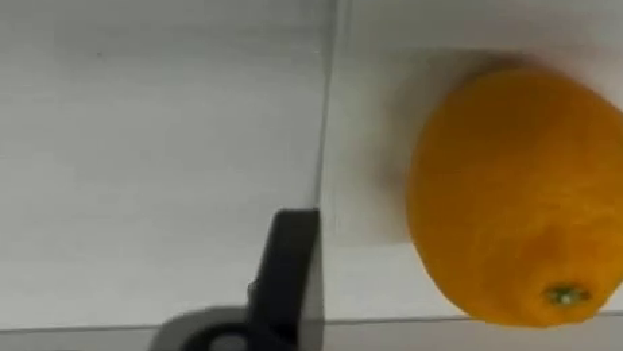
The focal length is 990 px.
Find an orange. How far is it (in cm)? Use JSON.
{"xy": [533, 196], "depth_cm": 22.3}
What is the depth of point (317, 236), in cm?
14.6
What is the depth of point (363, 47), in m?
0.256
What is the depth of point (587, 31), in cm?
25.6
